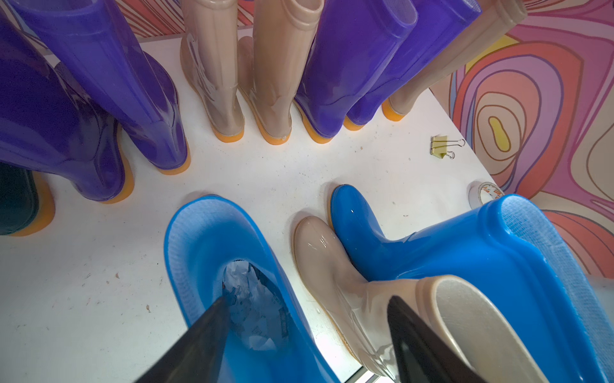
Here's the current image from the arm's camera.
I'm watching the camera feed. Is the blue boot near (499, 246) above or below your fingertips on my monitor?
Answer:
Above.
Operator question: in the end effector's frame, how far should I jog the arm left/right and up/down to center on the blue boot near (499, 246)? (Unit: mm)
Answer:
Right 150 mm and down 26 mm.
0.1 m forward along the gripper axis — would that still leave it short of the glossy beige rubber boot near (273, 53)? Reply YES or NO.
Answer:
YES.
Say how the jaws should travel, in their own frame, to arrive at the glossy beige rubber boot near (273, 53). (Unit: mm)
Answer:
Left 42 mm, up 107 mm and forward 241 mm.
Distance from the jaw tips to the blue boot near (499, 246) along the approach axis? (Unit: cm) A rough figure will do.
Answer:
Roughly 7 cm.
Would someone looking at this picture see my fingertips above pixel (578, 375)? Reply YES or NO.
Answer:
YES.
